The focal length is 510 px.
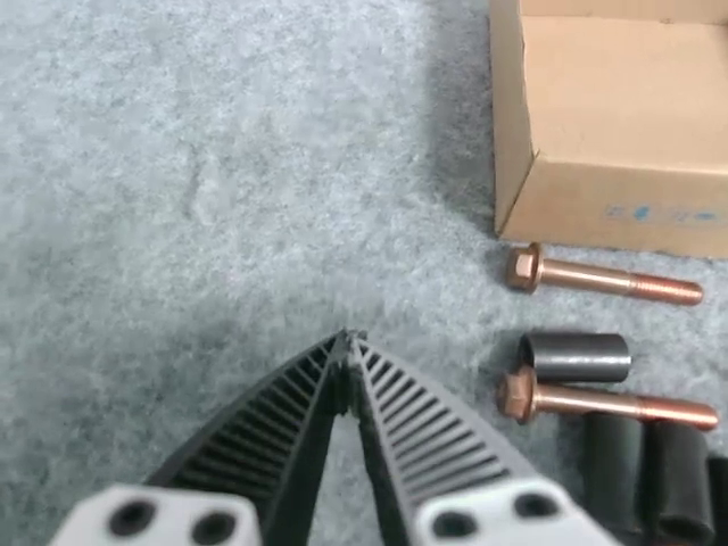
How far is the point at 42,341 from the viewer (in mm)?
191

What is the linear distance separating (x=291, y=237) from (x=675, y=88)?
0.663 feet

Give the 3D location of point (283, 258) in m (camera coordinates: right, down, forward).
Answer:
(-0.033, -0.006, 0.208)

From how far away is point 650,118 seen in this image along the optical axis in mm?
243

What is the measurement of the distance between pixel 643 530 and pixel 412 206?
0.141 metres

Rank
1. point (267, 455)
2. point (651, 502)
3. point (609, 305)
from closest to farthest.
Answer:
point (267, 455) < point (651, 502) < point (609, 305)

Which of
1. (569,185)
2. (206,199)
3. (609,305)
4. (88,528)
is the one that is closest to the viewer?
(88,528)

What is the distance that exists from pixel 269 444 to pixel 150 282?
5.13 inches

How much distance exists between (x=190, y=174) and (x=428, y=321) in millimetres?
124

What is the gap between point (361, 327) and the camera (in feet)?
0.639

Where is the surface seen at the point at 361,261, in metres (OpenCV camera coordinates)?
(-0.002, -0.005, 0.208)

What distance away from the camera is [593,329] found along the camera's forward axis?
0.195m

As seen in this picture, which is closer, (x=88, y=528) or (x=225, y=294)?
(x=88, y=528)

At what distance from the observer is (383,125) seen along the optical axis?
24.3 centimetres

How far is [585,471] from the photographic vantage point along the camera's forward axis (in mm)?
170

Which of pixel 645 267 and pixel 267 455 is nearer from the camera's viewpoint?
pixel 267 455

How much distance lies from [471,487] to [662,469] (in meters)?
0.111

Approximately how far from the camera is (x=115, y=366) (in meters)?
0.187

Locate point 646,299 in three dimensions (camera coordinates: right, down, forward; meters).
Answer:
(0.109, 0.010, 0.200)

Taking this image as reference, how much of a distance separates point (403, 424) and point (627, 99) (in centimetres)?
22.4

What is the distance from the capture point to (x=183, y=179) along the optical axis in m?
0.227

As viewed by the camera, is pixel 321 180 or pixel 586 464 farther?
pixel 321 180

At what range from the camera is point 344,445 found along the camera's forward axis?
0.574ft
